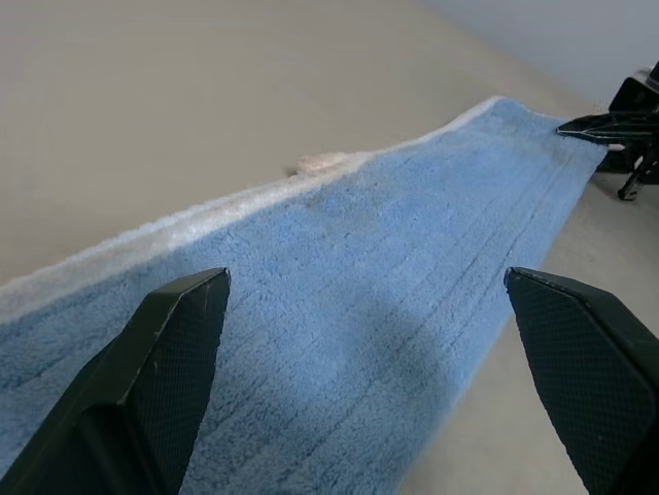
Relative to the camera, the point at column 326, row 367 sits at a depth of 0.122 meters.
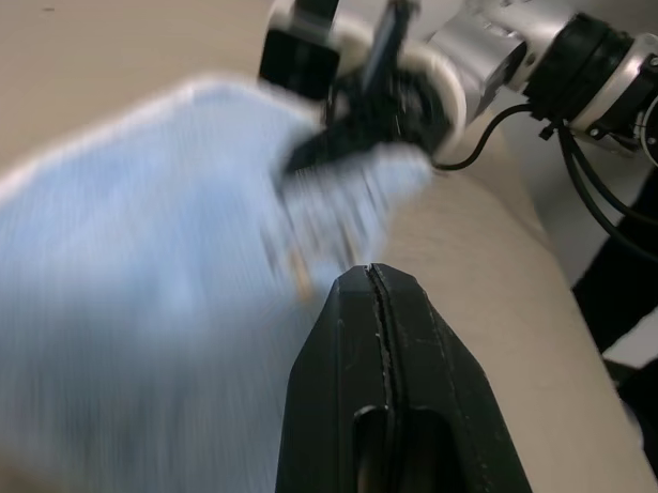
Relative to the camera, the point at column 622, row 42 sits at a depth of 0.253 meters.
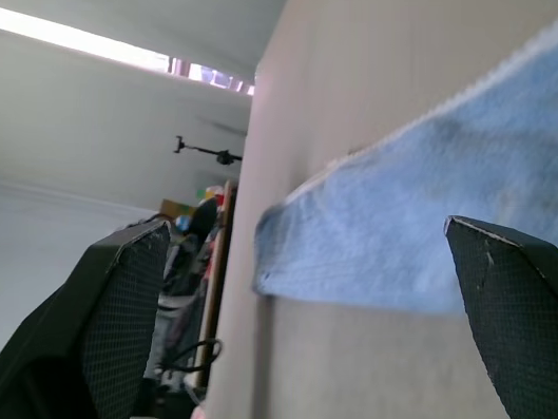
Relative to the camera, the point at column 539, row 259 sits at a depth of 0.073 meters.
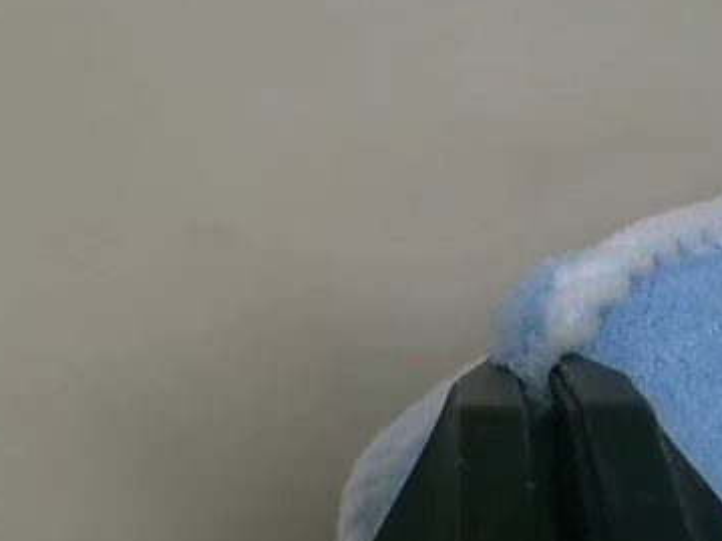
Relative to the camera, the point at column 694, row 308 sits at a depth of 0.110 meters.
